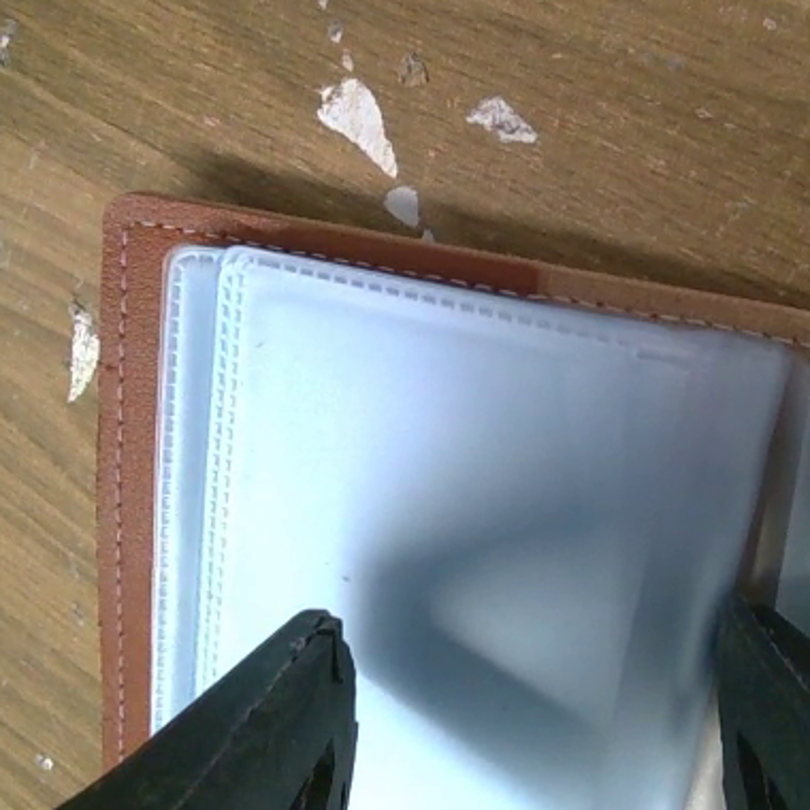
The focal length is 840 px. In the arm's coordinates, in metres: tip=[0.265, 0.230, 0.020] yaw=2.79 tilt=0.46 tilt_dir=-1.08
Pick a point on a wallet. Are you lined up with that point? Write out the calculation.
Wallet: at (521, 465)
Going straight down, the gripper lands at: (546, 640)
Offset right in the picture: about -0.003 m
Offset up in the picture: about 0.021 m
Picture right, in the arm's axes = (cos(yaw), sin(yaw)) = (cos(2.79), sin(2.79)) = (-0.939, 0.344)
Picture up, in the arm's axes = (-sin(yaw), cos(yaw)) = (-0.344, -0.939)
Move = offset right * picture right + offset up * picture up = -0.003 * (-0.939, 0.344) + 0.021 * (-0.344, -0.939) = (-0.004, -0.021) m
New position = tip + move = (0.265, 0.230) + (-0.004, -0.021) = (0.261, 0.209) m
Length of the move = sqrt((-0.004)^2 + (-0.021)^2) = 0.021 m
Lined up (within 0.02 m)? 0.021 >= 0.02, so no
